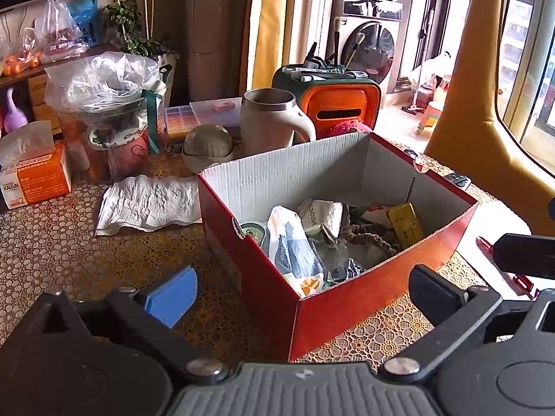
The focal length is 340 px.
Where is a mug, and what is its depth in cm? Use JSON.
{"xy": [273, 115], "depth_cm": 51.2}
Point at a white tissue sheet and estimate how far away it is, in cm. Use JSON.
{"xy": [143, 203], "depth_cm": 48.0}
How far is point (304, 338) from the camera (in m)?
0.285
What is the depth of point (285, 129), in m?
0.530
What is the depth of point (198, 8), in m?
1.541
